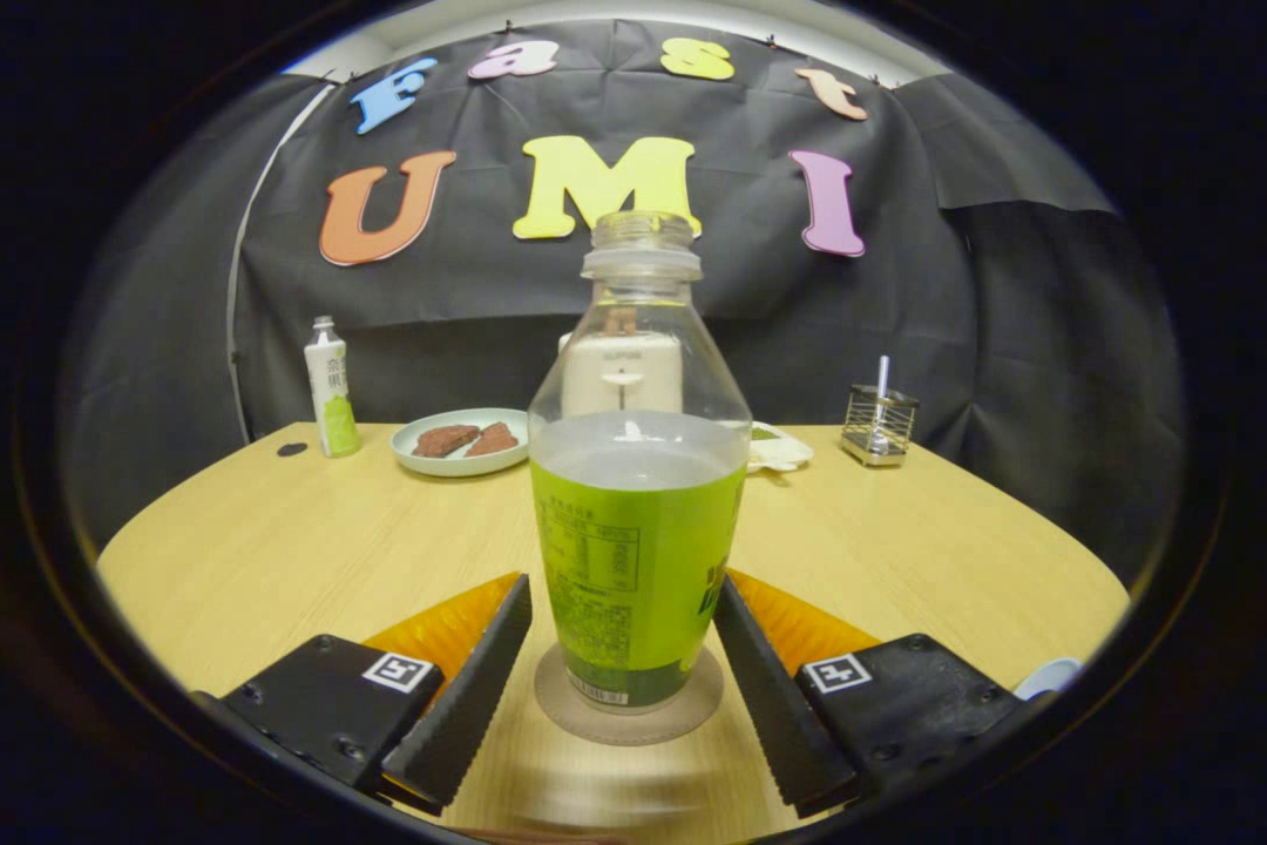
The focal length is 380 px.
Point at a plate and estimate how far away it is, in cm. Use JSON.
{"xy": [453, 467], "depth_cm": 35.8}
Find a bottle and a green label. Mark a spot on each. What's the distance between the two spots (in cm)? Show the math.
Bottle: pixel (641, 418), depth ~ 9.0 cm
Green label: pixel (635, 543), depth ~ 9.1 cm
Difference across the image ~ 3.6 cm
Depth difference = 9.1 - 9.0 = 0.1 cm
Straight-line distance = sqrt(difference across the image**2 + depth difference**2) = sqrt(3.6**2 + 0.1**2) = 3.6 cm
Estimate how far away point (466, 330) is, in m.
0.574
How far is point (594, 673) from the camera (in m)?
0.113
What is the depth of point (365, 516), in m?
0.281
